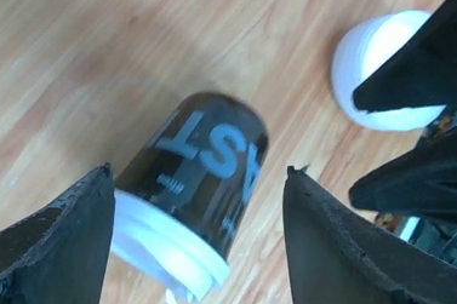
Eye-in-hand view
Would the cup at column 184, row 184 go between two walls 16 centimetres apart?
Yes.
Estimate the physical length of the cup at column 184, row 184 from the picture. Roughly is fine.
11 centimetres.
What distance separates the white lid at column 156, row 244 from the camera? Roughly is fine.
27 centimetres.
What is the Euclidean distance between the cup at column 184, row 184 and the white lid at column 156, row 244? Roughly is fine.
3 centimetres.
